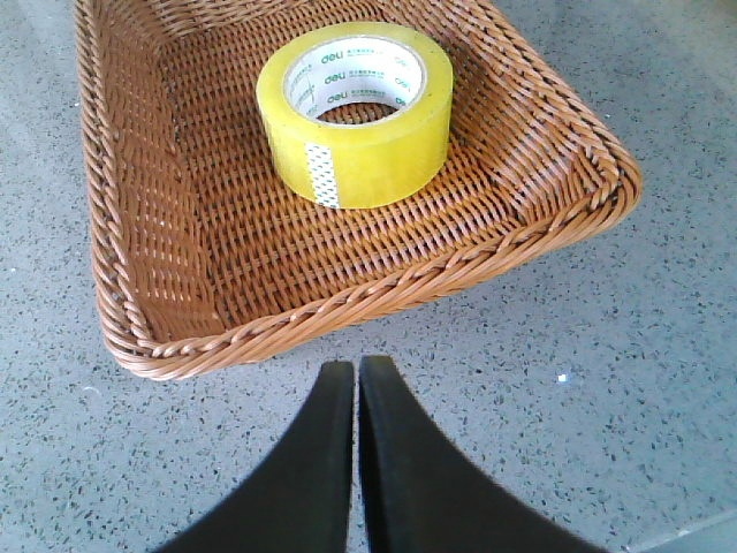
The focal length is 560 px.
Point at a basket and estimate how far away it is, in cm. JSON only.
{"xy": [380, 293], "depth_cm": 22.6}
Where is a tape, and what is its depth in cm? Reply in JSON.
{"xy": [354, 111], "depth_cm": 37.5}
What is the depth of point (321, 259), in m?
0.306
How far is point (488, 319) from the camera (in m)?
0.291
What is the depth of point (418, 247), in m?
0.304
